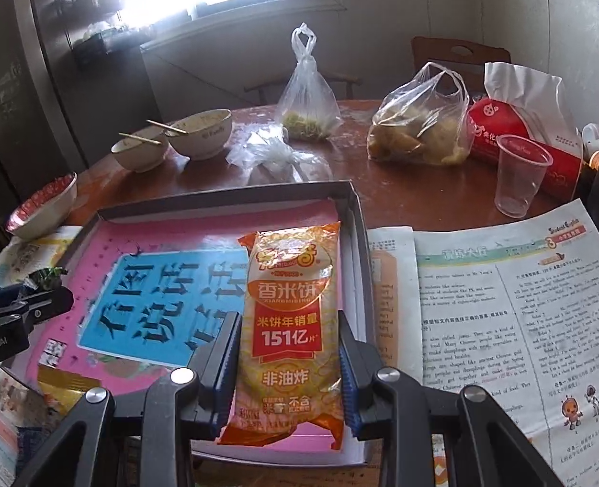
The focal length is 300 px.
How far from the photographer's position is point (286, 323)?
10.3 centimetres

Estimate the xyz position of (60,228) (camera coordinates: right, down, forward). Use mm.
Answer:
(-393, -25, 366)

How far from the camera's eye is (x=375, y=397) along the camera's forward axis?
0.240 ft

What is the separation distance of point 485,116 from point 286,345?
391 millimetres

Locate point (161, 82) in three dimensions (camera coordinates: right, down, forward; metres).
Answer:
(-0.639, -0.756, 1.116)

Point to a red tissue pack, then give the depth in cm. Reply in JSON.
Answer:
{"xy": [501, 118], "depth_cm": 29.4}

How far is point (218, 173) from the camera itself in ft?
1.336

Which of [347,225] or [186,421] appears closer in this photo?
[186,421]

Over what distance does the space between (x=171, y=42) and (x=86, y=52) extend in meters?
0.475

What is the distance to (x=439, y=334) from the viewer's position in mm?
184

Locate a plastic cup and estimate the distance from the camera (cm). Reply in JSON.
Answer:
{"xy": [519, 182], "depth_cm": 23.9}

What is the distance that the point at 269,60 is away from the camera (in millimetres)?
1076

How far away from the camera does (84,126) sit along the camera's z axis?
2.476 ft

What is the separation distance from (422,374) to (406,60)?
1.268 m

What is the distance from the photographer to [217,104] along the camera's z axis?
1208mm

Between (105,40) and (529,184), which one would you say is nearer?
(529,184)

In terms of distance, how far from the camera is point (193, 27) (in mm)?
960

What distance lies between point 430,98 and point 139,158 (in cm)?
45.2

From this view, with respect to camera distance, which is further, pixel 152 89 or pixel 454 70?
pixel 152 89

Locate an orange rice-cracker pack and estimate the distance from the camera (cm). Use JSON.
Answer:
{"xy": [292, 331], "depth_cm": 10.1}
